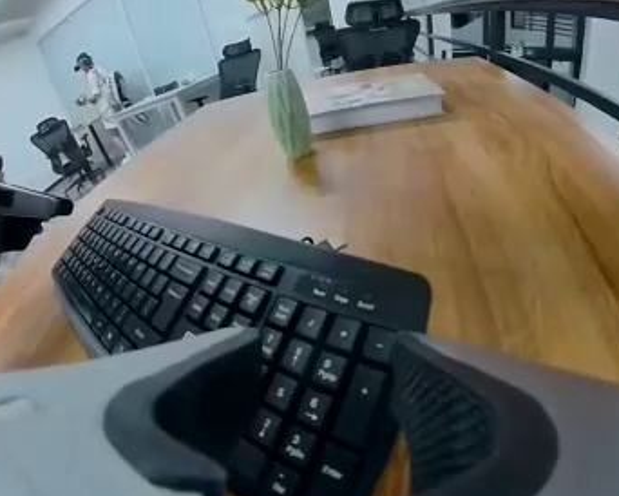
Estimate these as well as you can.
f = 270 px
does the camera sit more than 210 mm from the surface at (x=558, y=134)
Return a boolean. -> true
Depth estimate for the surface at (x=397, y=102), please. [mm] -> 377 mm
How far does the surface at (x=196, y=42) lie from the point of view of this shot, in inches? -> 100.3 in
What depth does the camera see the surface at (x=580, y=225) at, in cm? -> 17.5 cm
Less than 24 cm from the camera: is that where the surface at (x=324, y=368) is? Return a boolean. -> true
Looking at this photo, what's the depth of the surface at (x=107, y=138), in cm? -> 304.5 cm
